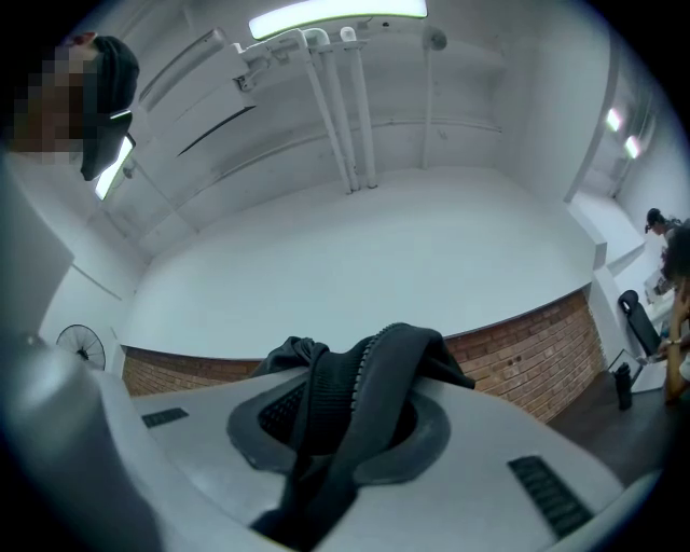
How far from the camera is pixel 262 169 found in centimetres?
137.8

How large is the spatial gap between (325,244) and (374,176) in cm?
80.1

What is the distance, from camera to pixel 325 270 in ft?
3.28

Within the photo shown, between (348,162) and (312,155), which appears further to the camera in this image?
(312,155)

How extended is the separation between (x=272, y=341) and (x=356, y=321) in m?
0.47

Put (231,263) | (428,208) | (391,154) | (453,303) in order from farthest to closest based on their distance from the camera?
(391,154)
(231,263)
(428,208)
(453,303)

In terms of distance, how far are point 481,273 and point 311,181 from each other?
5.659 feet

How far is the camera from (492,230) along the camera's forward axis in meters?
0.90

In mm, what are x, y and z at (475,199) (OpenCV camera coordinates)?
(1113, -684, 1083)

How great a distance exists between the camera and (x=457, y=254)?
86.8cm

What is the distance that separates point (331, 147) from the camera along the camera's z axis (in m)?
1.30

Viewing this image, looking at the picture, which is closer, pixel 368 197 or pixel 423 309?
pixel 423 309

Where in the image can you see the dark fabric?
[356, 400]

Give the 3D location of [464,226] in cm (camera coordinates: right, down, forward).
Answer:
(83.4, -37.4, 96.4)

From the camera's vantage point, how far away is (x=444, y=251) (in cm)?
89.7

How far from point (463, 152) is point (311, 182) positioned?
68.81 inches

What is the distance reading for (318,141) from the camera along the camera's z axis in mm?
1246

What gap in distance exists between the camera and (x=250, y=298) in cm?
100.4
